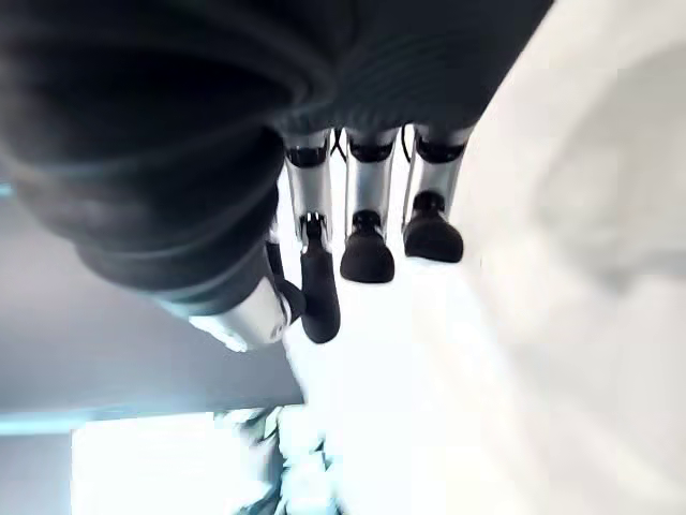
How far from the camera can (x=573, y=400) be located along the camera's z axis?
0.186 metres

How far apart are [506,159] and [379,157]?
119 mm

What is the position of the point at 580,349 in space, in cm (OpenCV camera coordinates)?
(13.4, 4.0, 18.0)

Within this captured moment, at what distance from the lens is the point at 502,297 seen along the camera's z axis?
22.5cm

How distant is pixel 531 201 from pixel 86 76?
21.5cm

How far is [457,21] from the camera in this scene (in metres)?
0.061

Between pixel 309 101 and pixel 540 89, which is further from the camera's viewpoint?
pixel 540 89

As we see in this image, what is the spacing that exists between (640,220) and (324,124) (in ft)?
0.497

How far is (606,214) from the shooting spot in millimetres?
160

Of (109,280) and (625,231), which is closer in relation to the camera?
(109,280)

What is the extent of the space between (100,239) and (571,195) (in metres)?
0.205

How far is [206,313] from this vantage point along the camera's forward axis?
88 mm

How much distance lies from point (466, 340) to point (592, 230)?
12.1 centimetres

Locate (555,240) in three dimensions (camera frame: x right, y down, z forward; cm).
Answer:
(12.5, -1.8, 18.6)

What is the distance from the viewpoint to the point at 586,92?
16.2 cm

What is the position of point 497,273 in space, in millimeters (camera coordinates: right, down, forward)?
(114, -1, 225)

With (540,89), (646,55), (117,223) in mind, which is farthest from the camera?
(540,89)

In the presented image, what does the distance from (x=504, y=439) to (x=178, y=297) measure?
0.823 ft

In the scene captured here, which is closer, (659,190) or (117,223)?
(117,223)

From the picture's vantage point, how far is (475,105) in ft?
0.276

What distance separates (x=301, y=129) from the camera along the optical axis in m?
0.089

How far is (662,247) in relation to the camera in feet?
0.463

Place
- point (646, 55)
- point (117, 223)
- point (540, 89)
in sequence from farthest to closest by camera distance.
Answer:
point (540, 89) → point (646, 55) → point (117, 223)
